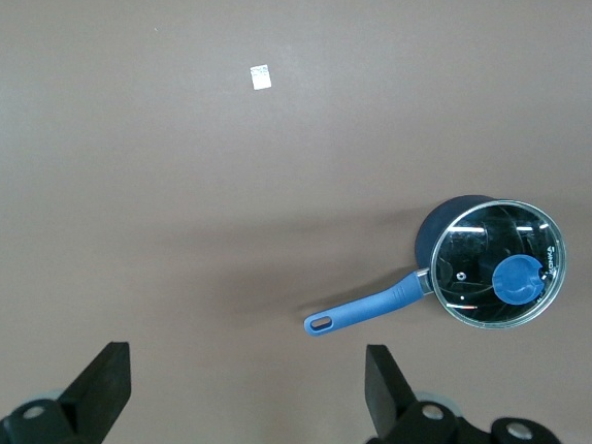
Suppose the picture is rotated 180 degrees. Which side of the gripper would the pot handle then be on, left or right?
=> left
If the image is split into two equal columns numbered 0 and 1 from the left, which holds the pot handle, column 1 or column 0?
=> column 1
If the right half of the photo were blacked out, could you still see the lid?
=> no
